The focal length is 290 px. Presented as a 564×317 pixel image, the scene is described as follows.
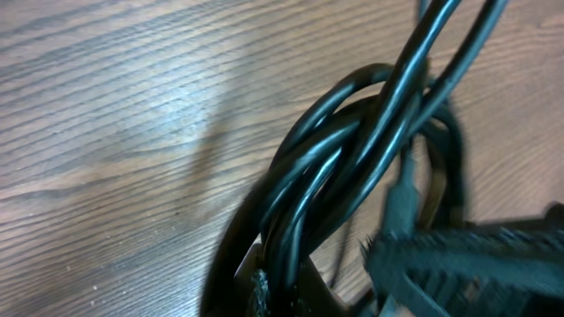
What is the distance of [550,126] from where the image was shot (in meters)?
0.449

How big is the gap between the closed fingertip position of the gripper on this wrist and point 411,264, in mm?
48

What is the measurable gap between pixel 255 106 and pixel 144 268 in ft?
0.513

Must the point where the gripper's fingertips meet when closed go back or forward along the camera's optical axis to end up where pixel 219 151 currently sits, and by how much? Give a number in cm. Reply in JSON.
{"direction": "forward", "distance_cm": 14.3}

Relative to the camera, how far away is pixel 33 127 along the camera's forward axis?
188 millimetres

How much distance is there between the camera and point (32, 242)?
0.188 m

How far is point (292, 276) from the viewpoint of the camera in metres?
0.079

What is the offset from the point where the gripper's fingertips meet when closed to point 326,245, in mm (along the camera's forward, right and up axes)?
(186, 44, -51)

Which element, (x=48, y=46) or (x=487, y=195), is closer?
(x=48, y=46)

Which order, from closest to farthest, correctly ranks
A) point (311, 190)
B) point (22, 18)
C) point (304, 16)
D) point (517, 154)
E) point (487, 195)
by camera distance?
point (311, 190), point (22, 18), point (304, 16), point (487, 195), point (517, 154)

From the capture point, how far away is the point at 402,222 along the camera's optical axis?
0.372 feet

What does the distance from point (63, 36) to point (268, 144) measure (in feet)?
0.548

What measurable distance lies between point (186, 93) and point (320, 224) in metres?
0.181

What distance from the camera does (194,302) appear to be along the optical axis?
231 millimetres

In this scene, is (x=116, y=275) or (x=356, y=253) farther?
(x=356, y=253)

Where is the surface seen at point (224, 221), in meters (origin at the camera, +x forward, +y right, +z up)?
(0.240, -0.049, -0.053)

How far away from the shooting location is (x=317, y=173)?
0.084m

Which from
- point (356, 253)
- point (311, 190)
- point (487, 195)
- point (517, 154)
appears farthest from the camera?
point (517, 154)

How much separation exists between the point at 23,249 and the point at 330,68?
0.921ft

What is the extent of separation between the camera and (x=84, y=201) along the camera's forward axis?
0.656ft

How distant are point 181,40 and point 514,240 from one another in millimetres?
238

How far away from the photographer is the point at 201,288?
23.3 cm

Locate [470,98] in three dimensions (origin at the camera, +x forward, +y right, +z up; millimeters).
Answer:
(369, 243, 79)

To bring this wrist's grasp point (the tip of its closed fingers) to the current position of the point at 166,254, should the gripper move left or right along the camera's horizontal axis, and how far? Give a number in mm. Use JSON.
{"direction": "left", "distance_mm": 90}

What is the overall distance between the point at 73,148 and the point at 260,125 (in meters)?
0.139

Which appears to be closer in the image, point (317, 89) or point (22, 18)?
point (22, 18)

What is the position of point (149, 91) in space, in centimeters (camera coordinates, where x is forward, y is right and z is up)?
(21.6, -10.1, 5.1)
